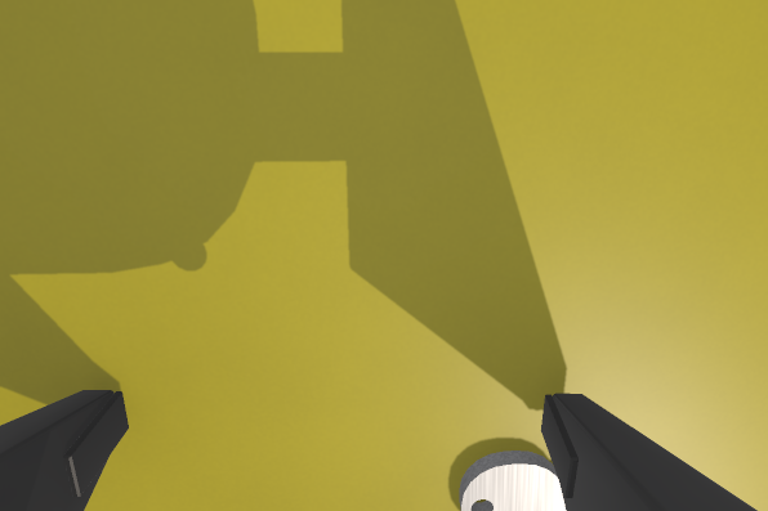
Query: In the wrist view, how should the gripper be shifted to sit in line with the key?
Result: Approximately 3.0 cm to the right and 1.8 cm down.
